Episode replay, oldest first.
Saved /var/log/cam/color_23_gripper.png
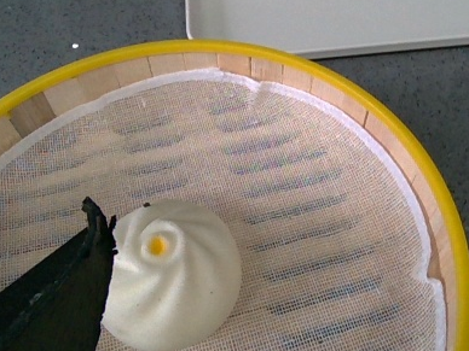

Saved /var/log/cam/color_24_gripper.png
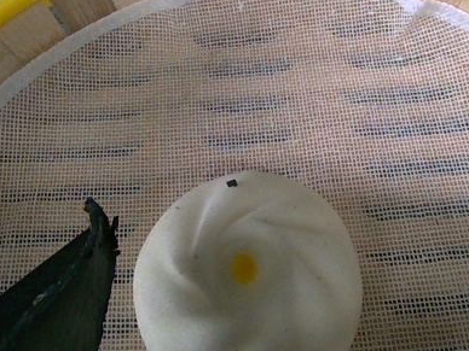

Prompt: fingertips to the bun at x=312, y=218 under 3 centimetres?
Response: Yes.

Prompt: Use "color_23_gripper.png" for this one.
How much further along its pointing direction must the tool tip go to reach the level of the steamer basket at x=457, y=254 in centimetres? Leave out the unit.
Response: 4.6

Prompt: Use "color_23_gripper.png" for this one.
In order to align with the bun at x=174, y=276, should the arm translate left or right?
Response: left

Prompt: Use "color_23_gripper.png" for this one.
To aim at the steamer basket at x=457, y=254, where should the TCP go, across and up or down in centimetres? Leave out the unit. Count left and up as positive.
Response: (-5.7, -4.9)

